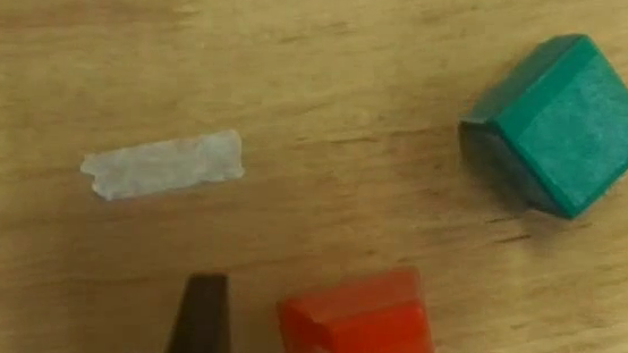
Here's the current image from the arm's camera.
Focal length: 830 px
<question>Estimate depth: pixel 161,3. No need to be exact.</question>
<answer>21cm</answer>
<question>Range to pixel 90,305? No need to be exact.</question>
<answer>22cm</answer>
<question>What is the Euclidean distance between pixel 161,3 and pixel 499,249? No need to be exact.</question>
<answer>11cm</answer>
<question>Depth of pixel 211,216 from the viewer? No need to be exact.</question>
<answer>22cm</answer>
<question>How far does the camera sit from pixel 499,249? No need to be exact.</question>
<answer>23cm</answer>
<question>What's the range from the camera to pixel 329,38? No need to be exact.</question>
<answer>22cm</answer>
<question>what depth is pixel 252,261 at
No need to be exact.</question>
<answer>22cm</answer>
<question>what depth is pixel 3,9 at
No need to be exact.</question>
<answer>21cm</answer>
